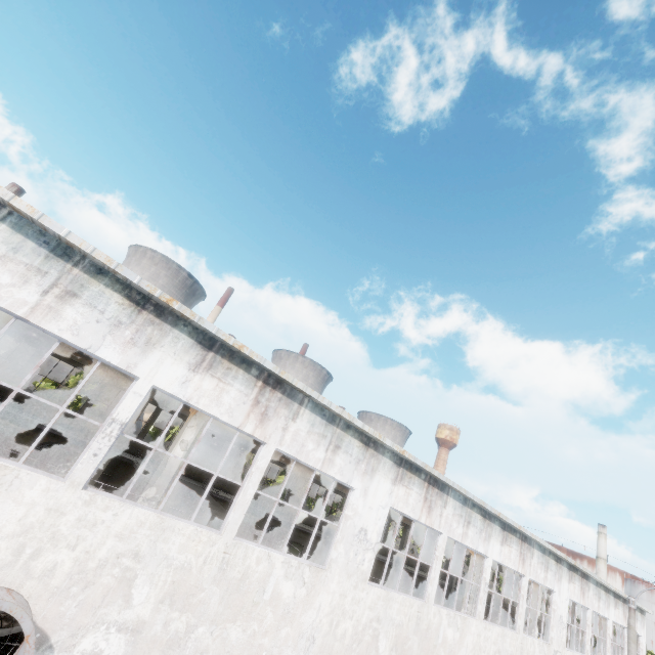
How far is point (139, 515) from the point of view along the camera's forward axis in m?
7.92

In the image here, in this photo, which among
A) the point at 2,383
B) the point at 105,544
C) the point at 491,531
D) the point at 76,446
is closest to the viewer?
the point at 2,383

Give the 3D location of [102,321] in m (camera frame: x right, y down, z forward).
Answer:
(-5.48, -0.14, 7.99)

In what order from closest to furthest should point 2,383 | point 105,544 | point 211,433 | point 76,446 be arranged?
1. point 2,383
2. point 105,544
3. point 76,446
4. point 211,433

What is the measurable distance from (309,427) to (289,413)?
93 centimetres

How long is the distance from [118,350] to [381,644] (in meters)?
13.3

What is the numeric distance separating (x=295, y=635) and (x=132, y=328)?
10.1 metres

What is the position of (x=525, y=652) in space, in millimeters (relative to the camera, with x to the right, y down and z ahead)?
(10232, 16790, 16922)

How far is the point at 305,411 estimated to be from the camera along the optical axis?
1103cm

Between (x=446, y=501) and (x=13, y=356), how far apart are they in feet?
300

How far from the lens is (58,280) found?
7586 mm

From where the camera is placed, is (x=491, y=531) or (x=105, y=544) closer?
(x=105, y=544)

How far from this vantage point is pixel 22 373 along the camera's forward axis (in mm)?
20422

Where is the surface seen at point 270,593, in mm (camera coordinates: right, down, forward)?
(-1656, 7742, 9547)

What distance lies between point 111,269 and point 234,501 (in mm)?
7097

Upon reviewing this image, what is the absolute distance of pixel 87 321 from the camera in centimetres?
781

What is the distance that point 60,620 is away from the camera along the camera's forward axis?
6.87 metres

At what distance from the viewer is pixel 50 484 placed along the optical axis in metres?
7.05

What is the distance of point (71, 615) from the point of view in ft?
22.9

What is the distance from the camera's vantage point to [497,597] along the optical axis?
3775cm

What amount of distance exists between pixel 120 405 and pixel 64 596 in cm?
397

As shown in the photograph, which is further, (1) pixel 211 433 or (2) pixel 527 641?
(1) pixel 211 433

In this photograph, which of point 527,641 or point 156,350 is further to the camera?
point 527,641
